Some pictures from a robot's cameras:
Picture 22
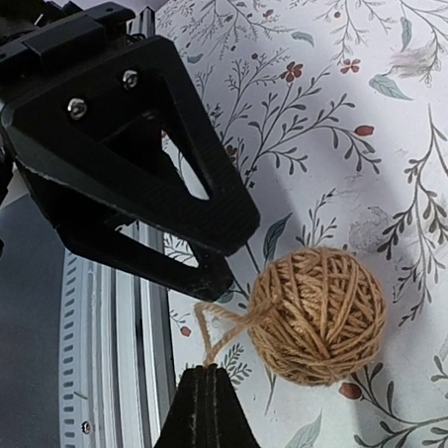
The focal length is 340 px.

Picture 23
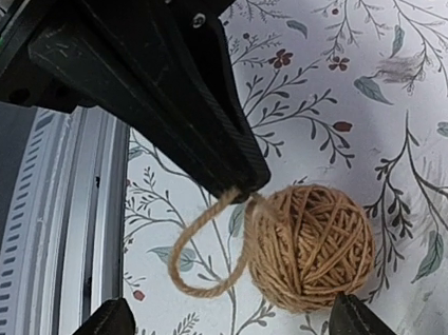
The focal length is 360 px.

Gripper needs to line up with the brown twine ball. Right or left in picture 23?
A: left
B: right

B

